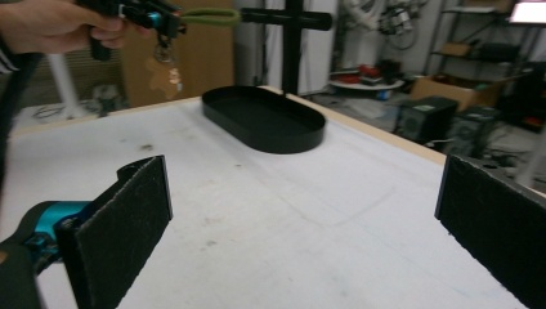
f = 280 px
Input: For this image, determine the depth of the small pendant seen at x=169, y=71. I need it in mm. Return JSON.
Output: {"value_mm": 339}
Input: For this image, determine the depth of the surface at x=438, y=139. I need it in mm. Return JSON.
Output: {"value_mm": 1660}
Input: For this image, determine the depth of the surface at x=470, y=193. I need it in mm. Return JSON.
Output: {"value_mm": 81}
